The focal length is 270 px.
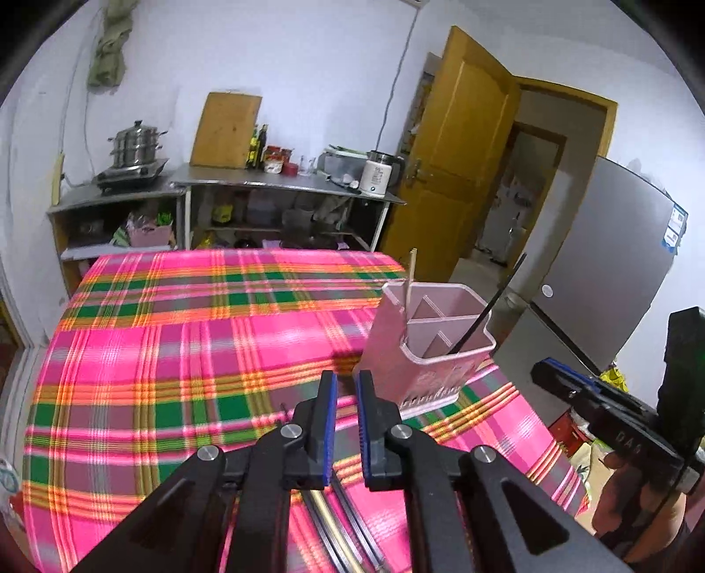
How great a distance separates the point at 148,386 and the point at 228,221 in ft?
4.44

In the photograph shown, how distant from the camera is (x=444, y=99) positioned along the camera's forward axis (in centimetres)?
115.6

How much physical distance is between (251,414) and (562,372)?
303mm

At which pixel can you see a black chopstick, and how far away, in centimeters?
(485, 311), 27.4 centimeters

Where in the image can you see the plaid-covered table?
[176, 353]

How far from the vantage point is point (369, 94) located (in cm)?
132.3

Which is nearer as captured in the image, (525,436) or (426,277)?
(525,436)

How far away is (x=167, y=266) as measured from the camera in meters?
0.45

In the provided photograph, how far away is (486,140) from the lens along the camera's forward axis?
1445mm

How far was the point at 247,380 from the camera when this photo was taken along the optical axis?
312 mm

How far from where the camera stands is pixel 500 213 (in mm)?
3258

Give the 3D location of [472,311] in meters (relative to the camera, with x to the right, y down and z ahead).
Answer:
(0.172, 0.005, 0.354)

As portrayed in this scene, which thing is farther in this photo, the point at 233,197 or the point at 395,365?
the point at 233,197

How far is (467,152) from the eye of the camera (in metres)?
1.46

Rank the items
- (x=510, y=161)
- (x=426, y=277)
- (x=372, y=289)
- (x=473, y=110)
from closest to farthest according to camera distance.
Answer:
(x=372, y=289), (x=473, y=110), (x=426, y=277), (x=510, y=161)

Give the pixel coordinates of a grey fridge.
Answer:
(617, 273)

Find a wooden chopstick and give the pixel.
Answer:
(410,282)

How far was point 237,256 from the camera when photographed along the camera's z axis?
545mm

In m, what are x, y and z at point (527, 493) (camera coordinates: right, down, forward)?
(0.046, 0.048, 0.046)

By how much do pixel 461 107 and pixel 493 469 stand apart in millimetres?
1849

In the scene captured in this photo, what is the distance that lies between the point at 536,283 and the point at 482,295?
74.0cm

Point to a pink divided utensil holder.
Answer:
(423, 353)
